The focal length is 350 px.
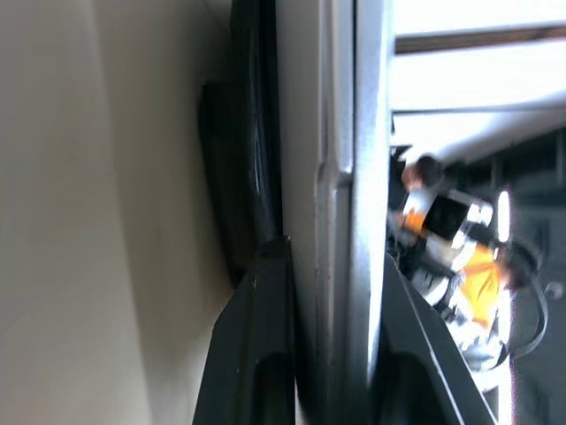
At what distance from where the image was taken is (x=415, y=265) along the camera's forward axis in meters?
0.304

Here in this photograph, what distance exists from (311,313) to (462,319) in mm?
334

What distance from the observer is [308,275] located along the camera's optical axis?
63 millimetres

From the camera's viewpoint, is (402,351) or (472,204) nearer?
(402,351)

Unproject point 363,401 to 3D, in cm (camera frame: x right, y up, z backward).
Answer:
(1.4, -3.4, -6.1)

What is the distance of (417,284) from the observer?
0.305 m

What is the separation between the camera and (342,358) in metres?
0.059

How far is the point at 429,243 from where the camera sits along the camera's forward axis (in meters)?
0.309

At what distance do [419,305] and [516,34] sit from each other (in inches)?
40.10

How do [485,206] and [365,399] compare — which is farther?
[485,206]

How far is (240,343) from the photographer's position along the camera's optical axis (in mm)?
62

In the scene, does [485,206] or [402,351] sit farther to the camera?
[485,206]

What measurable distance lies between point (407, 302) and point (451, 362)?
0.013 metres

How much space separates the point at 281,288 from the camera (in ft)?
0.228

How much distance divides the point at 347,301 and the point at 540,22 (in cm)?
103.9

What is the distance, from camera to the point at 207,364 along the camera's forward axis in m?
0.060

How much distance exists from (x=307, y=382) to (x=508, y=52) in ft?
3.522

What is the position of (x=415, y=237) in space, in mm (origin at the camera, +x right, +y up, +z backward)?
(118, -23, -312)

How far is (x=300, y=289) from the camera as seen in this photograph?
6.9 centimetres

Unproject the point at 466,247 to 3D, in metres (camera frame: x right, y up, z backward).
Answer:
(0.161, -0.031, -0.306)
